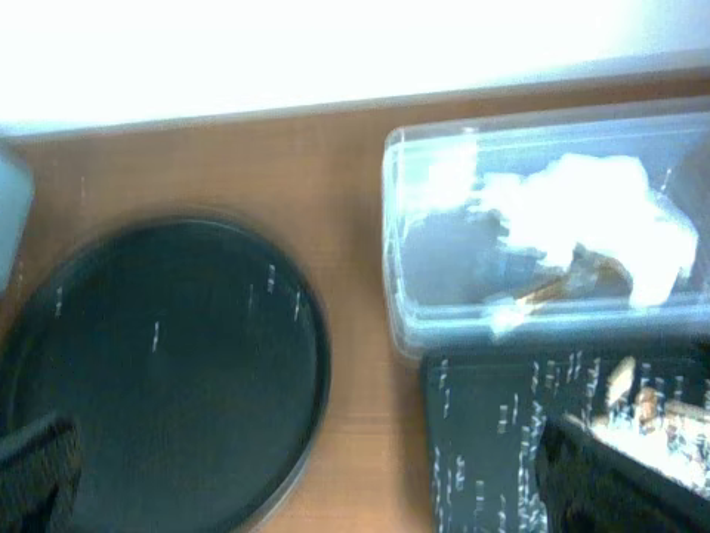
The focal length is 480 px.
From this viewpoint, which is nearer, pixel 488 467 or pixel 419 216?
pixel 488 467

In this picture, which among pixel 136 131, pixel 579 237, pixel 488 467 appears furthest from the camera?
pixel 136 131

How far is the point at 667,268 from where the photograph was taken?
48.1 cm

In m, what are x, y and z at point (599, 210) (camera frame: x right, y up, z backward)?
(0.241, 0.055, -0.501)

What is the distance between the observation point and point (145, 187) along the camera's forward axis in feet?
1.943

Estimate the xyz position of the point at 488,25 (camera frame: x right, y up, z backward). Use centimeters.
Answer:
(14.9, 27.0, -55.3)

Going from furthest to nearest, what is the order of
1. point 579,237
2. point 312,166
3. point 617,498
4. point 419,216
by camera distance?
point 312,166 > point 419,216 > point 579,237 > point 617,498

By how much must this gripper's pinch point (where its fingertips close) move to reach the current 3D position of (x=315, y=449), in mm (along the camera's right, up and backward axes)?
(-27, -136, -352)

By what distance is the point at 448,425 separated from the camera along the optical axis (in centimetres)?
44.9

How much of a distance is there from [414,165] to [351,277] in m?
0.136

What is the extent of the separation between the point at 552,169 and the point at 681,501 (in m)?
0.511

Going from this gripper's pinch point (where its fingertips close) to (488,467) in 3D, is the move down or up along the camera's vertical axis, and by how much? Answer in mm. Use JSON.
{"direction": "down", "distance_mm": 141}

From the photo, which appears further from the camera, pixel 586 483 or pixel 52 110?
pixel 52 110

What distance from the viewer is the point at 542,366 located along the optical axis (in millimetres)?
468

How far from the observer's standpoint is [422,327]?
1.312 ft

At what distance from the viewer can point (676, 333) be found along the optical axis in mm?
476

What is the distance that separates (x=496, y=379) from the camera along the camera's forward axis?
0.466 meters

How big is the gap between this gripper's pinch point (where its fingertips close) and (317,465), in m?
0.378

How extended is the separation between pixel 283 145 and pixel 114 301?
0.279 m

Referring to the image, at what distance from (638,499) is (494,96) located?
0.620 metres

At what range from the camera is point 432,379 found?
18.42 inches

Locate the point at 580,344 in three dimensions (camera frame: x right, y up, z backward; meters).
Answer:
(0.211, -0.073, -0.475)

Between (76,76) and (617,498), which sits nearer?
(617,498)

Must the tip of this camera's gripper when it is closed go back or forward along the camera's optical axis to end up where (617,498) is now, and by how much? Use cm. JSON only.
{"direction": "back", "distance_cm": 1.9}

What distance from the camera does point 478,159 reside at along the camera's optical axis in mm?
529

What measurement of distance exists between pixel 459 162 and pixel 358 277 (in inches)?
6.43

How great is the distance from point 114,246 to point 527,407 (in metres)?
0.472
